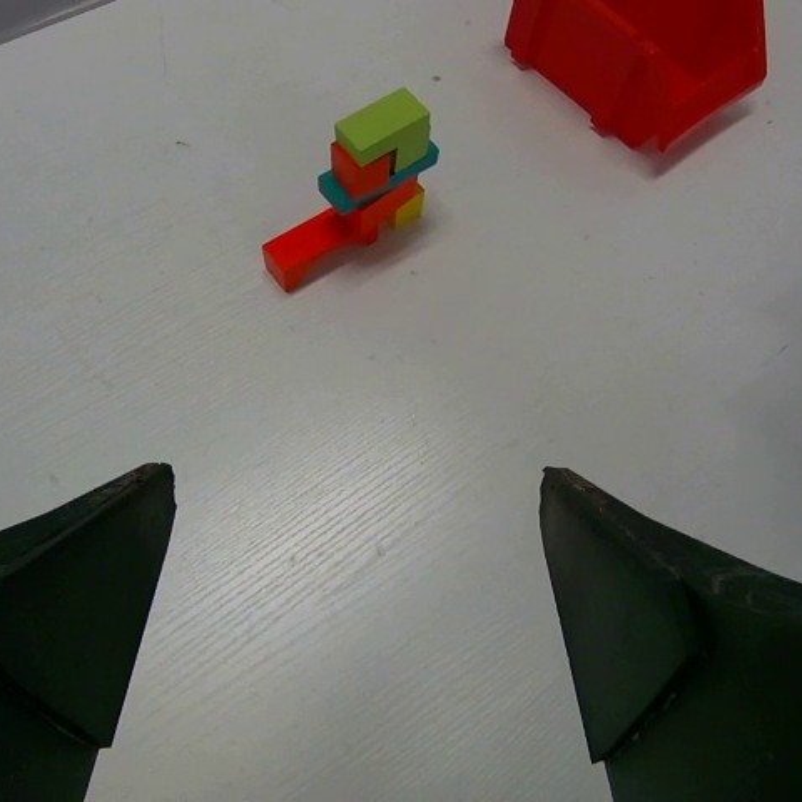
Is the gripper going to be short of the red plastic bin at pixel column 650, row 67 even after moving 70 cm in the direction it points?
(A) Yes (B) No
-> (B)
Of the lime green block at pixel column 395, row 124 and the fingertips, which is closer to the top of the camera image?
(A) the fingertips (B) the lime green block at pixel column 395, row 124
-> (B)
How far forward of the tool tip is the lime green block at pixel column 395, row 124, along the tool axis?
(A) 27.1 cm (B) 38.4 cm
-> (A)
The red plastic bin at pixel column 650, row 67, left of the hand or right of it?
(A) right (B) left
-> (A)
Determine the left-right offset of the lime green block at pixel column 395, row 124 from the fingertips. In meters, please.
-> 0.014 m right
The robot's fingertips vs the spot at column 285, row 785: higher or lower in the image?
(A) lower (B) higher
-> (B)
